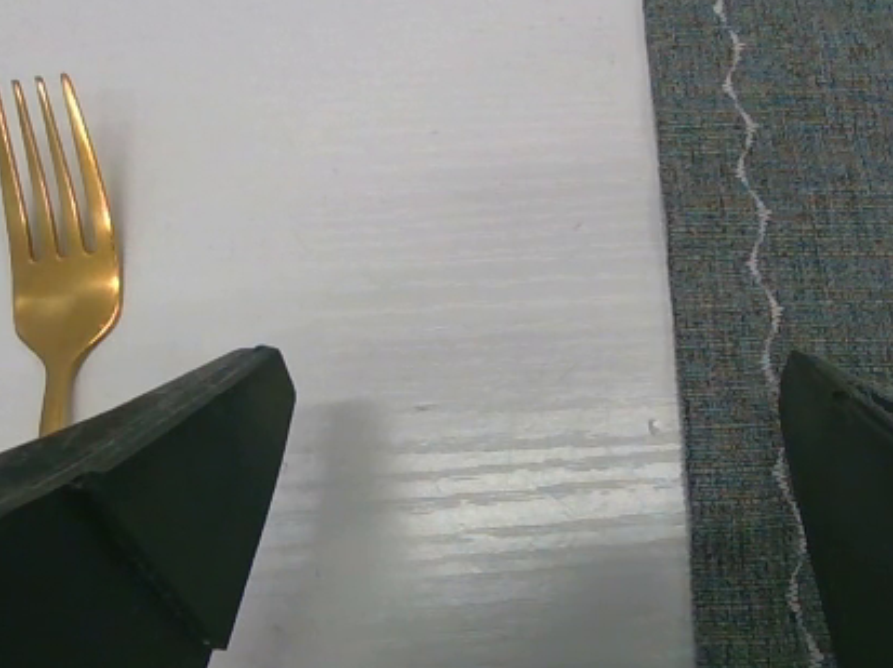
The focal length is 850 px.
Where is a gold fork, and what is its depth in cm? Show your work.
Location: (63, 264)
Opposite edges: (12, 259), (115, 248)
Apparent size = √((115 - 12)² + (259 - 248)²) = 104 px
Physical size ≈ 2.3 cm
Depth = focal length · physical size / apparent size = 850 · 2.3 / 104 = 18.8 cm
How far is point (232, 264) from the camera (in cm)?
19.2
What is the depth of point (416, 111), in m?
0.20
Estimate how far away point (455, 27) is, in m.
0.21
